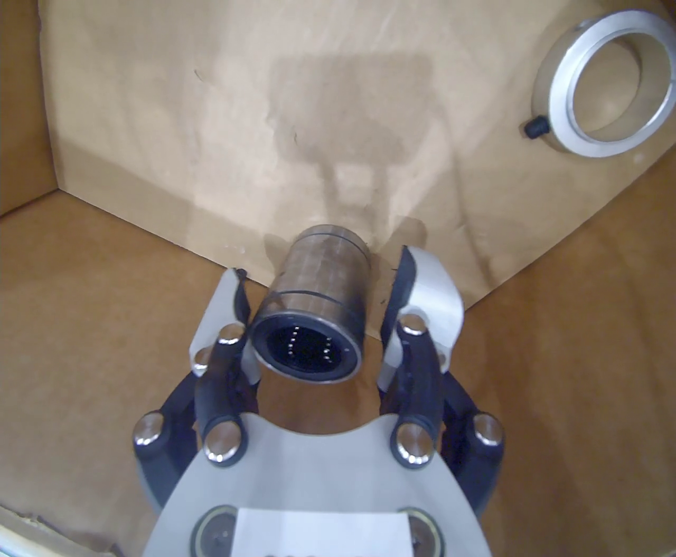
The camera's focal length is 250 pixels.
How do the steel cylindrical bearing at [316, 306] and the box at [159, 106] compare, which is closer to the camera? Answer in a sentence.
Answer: Between the box at [159, 106] and the steel cylindrical bearing at [316, 306], the nearer to the camera turns out to be the steel cylindrical bearing.
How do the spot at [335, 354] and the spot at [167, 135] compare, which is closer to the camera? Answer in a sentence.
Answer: Between the spot at [167, 135] and the spot at [335, 354], the nearer to the camera turns out to be the spot at [335, 354].
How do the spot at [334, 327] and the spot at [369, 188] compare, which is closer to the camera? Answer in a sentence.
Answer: Between the spot at [369, 188] and the spot at [334, 327], the nearer to the camera turns out to be the spot at [334, 327].
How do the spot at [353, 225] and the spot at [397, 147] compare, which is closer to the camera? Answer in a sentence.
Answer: Between the spot at [397, 147] and the spot at [353, 225], the nearer to the camera turns out to be the spot at [397, 147].
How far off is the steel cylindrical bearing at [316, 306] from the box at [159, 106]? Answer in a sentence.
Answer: Taking depth into account, the box at [159, 106] and the steel cylindrical bearing at [316, 306] are 0.124 metres apart.
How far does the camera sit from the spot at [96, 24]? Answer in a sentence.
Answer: From the lens, the spot at [96, 24] is about 0.098 metres away.
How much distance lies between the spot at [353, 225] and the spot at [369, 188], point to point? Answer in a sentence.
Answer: Measured point to point, the spot at [353, 225] and the spot at [369, 188] are 0.023 metres apart.
